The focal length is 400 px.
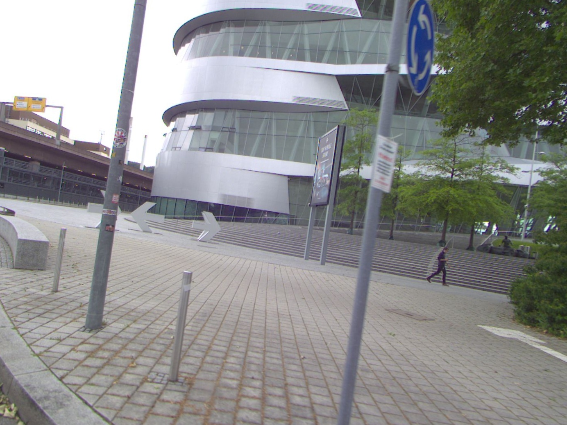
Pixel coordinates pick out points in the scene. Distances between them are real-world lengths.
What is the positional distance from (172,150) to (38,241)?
209 feet

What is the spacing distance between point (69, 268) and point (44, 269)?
819 millimetres

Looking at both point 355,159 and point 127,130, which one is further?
point 355,159

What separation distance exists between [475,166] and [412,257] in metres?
12.0

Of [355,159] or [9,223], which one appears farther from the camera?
[355,159]

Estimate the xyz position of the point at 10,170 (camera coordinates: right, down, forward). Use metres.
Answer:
(-46.26, -6.95, 64.30)

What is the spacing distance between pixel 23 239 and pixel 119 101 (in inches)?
167

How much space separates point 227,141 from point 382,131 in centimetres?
6323

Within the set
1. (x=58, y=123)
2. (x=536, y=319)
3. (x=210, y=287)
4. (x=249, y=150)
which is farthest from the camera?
(x=58, y=123)

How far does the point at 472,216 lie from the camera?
1412 inches

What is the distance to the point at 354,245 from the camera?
31.4 m

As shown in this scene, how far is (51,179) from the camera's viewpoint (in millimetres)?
74171

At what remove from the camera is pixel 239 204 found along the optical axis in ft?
206

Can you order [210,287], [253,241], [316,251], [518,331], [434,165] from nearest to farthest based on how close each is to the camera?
[210,287]
[518,331]
[316,251]
[253,241]
[434,165]

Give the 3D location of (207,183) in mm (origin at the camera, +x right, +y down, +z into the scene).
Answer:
(-12246, -4442, 63530)

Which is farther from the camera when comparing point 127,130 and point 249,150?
point 249,150

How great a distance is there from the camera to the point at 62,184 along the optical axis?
248 ft

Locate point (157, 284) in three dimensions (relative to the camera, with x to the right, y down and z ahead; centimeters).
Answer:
(-242, 134, 751)

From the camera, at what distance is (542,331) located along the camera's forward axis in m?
9.33

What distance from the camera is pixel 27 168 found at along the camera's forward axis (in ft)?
246

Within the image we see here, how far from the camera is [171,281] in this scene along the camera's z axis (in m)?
8.19

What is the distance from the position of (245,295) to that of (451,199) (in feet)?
98.6

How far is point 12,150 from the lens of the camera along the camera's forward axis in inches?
2726
